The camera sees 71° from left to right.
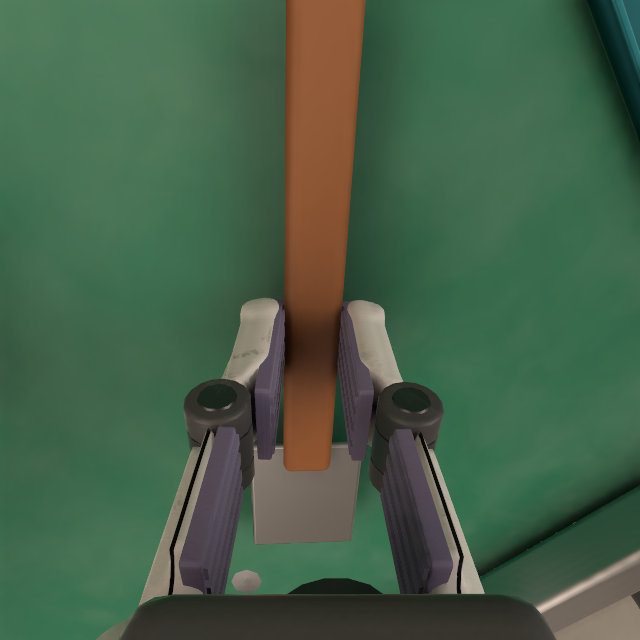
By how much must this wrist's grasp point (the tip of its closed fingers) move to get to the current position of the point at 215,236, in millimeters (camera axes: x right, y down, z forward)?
(-32, -39, 10)

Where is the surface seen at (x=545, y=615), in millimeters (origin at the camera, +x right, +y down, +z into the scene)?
(111, 146, 222)

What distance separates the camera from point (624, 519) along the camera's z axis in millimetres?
219

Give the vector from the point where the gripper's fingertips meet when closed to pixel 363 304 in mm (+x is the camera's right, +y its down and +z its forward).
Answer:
(16, -16, 2)

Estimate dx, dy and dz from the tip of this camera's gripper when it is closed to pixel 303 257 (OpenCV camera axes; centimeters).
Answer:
(-0.2, -2.9, -0.7)

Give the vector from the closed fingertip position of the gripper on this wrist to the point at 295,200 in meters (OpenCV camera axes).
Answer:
(-0.004, -0.044, -0.015)

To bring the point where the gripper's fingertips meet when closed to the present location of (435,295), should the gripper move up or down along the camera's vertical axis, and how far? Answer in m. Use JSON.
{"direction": "up", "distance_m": 0.021}

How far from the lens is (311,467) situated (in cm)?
17.1

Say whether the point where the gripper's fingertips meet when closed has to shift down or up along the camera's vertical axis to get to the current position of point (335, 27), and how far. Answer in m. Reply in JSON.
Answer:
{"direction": "up", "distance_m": 0.078}

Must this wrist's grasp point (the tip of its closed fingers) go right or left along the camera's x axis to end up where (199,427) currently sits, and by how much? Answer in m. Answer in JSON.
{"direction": "left", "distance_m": 0.023}

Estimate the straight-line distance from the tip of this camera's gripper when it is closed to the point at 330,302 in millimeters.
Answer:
18

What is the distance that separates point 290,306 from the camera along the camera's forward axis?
0.14 meters

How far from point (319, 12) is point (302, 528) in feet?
0.61

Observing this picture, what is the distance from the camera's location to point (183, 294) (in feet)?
0.51

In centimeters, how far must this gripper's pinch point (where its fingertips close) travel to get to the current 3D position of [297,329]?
1.1

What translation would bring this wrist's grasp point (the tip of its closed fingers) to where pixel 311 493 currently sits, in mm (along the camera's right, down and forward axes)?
(-1, 60, 49)

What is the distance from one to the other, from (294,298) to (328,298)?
10mm

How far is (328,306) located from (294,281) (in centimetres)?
1.3

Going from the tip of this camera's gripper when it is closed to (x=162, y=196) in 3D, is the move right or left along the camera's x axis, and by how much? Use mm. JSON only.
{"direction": "left", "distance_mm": 46}

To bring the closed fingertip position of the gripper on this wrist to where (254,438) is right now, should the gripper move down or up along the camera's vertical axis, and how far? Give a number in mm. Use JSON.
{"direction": "down", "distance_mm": 20}
